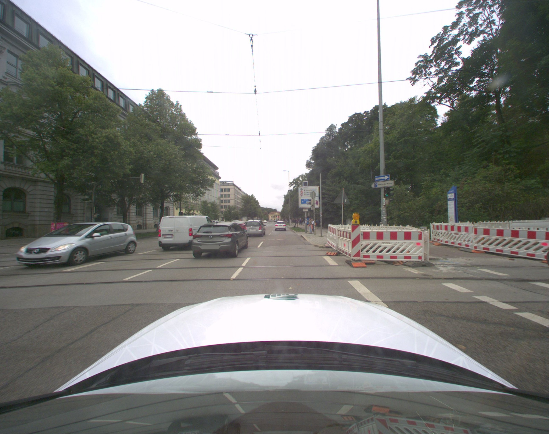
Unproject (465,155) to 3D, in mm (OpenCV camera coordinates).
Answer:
(16951, -5373, 18614)

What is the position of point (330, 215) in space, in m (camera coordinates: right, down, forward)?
(7.59, -0.09, 29.91)

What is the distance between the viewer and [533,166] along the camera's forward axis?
23.7m

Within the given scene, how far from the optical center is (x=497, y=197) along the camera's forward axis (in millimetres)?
12059

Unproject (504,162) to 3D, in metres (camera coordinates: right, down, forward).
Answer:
(14.79, -3.47, 13.44)

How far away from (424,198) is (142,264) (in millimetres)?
16624

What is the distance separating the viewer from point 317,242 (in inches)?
484

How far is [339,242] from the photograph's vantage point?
8.59 metres

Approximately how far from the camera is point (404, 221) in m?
15.2

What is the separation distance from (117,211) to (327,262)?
40912mm

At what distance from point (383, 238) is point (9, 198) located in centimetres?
3177

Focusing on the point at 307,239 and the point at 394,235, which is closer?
the point at 394,235

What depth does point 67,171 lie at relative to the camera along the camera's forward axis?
14.2m

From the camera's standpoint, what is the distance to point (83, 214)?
85.7 ft

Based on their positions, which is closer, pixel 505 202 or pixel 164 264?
pixel 164 264

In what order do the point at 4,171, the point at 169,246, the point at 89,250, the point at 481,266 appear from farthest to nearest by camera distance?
the point at 4,171 > the point at 169,246 > the point at 89,250 > the point at 481,266

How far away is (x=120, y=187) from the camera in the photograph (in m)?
21.7

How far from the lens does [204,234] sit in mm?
7530

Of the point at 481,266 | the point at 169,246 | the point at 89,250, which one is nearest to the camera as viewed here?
the point at 481,266

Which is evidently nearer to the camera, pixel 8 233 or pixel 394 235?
pixel 394 235

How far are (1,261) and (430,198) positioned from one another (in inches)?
885

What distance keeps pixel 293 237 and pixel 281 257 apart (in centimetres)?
879

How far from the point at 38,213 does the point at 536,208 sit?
41.4m
